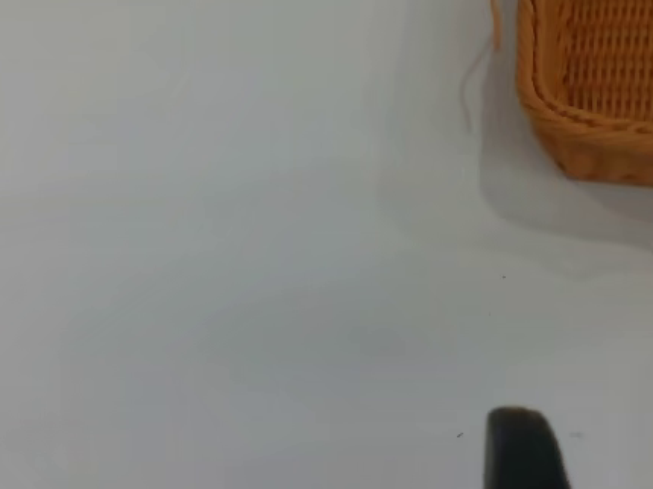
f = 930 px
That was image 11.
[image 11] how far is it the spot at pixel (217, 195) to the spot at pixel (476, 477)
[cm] 22.2
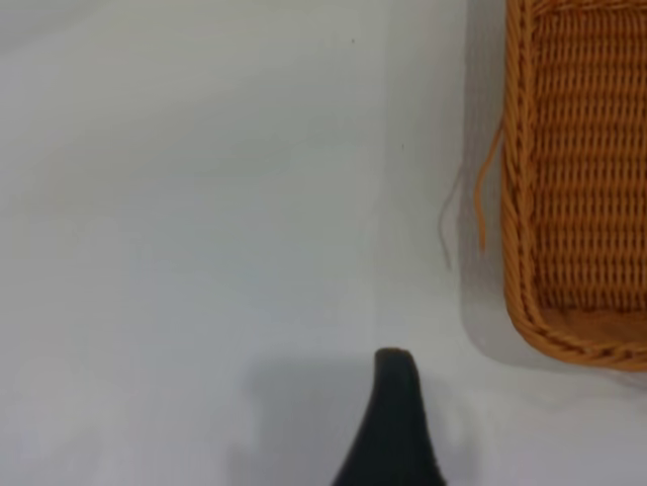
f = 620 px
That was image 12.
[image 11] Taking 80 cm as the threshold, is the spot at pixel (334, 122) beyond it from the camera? nope
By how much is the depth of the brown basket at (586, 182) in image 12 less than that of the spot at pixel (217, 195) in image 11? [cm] 11.3
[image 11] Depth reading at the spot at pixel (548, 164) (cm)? 55.7
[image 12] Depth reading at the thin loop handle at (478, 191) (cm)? 45.5
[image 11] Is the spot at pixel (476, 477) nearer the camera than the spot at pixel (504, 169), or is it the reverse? spot at pixel (476, 477)
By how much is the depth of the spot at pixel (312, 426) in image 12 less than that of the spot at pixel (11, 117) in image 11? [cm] 16.2
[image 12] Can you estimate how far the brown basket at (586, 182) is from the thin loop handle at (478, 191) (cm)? 7.5
